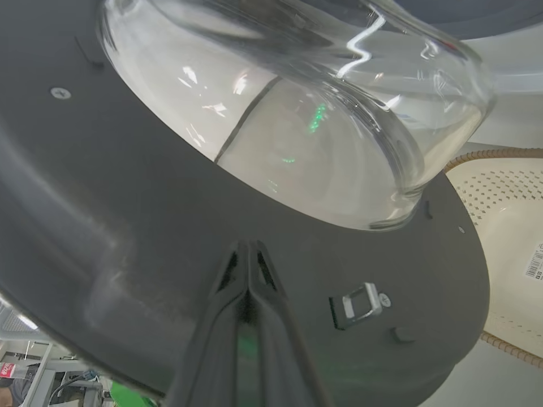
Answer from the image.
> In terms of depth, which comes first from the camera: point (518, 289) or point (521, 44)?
point (521, 44)
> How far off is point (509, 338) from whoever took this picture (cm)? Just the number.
36
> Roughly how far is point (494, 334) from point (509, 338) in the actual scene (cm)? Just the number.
2
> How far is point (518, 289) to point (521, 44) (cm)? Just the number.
33
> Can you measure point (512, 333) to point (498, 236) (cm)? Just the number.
13
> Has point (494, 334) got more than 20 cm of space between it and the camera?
Yep
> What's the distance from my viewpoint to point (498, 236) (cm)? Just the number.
42
